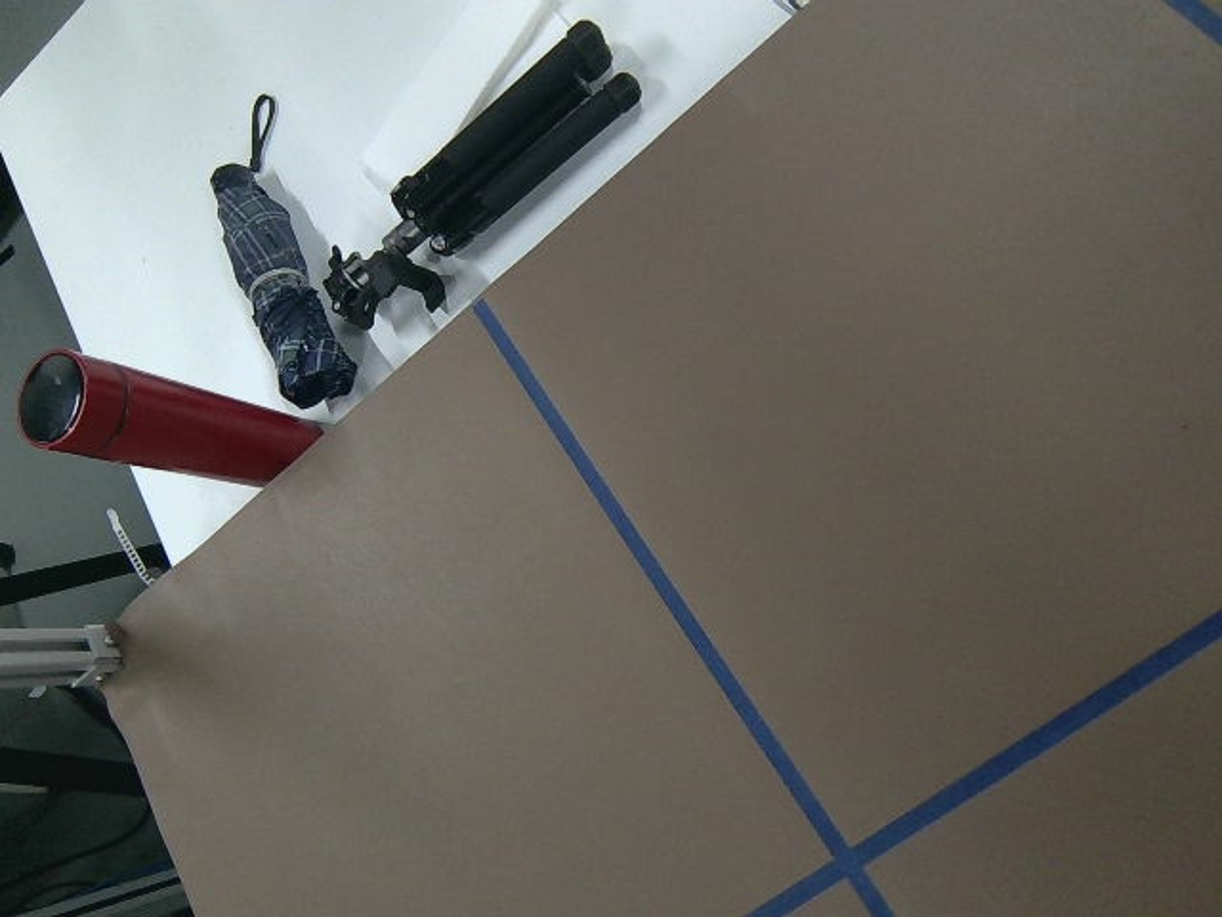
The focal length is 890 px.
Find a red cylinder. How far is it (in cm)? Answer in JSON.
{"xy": [86, 405], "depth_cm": 54.4}
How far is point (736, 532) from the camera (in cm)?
50.3
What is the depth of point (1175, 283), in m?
0.438
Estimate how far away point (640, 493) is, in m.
0.529
